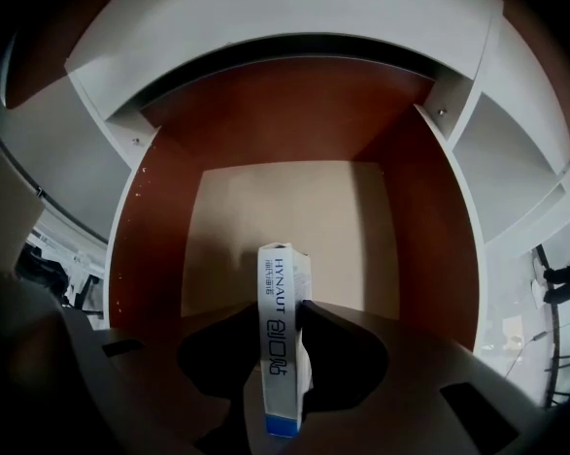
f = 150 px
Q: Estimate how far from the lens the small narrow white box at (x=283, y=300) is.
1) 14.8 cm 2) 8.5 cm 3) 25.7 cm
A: 2)
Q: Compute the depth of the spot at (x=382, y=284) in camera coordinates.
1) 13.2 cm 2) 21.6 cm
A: 1)
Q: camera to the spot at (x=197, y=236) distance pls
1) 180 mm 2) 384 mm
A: 1)
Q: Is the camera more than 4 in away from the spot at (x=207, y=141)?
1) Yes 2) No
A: 1)
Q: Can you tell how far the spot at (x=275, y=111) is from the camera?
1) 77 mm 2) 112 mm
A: 2)
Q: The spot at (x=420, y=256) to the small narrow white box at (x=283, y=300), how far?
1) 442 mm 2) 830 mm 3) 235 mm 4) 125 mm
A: 4)
